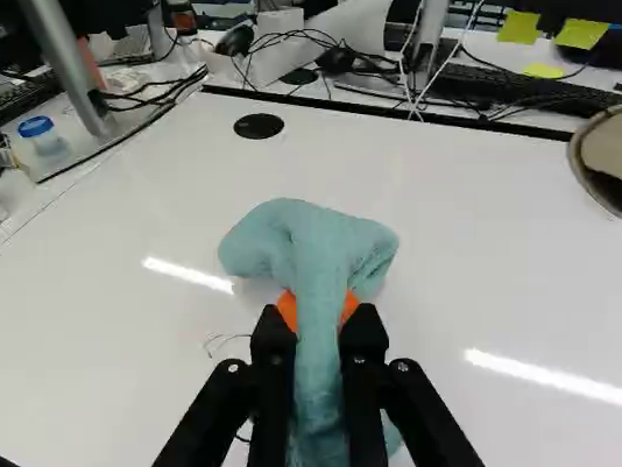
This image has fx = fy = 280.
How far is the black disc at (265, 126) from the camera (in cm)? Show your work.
Actual size ≈ 8.8 cm
Edge pixels: (233, 126), (283, 126)
Size in pixels = 283 - 233 = 50 px
Distance from the camera = focal length × actual size / size in pixels = 280 × 8.8 / 50 = 49.3 cm
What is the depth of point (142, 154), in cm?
43.9
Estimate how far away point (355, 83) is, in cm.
57.9
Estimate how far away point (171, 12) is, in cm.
72.2
